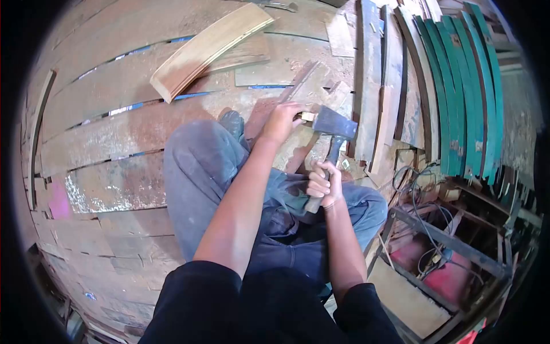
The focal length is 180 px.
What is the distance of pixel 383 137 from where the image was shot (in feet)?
1.851

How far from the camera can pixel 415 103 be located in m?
0.562

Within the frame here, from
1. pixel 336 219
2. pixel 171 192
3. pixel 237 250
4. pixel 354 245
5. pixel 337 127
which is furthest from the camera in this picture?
pixel 337 127

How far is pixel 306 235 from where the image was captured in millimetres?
494

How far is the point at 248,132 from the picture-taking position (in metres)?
0.482

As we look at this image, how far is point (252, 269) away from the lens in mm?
305

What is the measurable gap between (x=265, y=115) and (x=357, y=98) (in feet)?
1.123

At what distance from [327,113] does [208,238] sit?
392mm

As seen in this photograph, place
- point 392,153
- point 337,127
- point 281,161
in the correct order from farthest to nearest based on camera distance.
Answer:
point 392,153 > point 281,161 > point 337,127

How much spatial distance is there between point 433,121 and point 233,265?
0.888m

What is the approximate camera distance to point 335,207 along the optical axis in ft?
1.297

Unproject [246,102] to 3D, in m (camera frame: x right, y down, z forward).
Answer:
(-0.099, -0.188, 0.465)

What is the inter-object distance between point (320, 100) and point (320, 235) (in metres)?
0.393

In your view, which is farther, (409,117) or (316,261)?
(409,117)

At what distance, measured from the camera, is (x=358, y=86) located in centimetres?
54.2

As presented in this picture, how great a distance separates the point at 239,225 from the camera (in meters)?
0.223

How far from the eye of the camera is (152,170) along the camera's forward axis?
421 millimetres

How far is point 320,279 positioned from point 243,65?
2.016ft

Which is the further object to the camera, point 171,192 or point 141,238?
point 141,238

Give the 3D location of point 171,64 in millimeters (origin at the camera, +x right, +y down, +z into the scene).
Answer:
(-279, -266, 322)

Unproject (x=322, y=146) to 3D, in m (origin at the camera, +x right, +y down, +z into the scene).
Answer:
(0.137, -0.074, 0.569)

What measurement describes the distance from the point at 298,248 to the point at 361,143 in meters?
0.404

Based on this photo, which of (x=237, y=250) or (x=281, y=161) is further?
(x=281, y=161)
